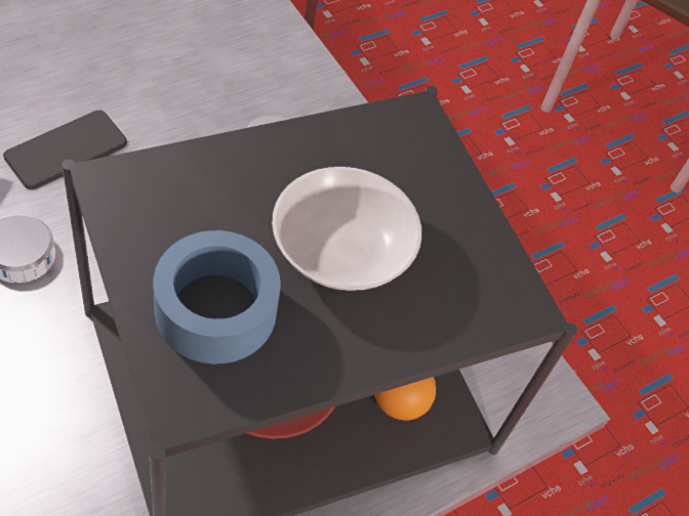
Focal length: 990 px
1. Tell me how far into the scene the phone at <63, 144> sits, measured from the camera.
1330 mm.
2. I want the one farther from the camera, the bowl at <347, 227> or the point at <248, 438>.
The point at <248, 438>.
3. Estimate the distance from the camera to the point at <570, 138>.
2507 mm.
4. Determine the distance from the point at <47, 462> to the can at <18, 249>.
270 mm.
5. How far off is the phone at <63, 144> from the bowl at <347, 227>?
544 mm.
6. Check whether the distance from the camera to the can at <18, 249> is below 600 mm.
No.
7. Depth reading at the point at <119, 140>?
1348 mm.
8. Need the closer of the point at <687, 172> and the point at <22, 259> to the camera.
The point at <22, 259>.
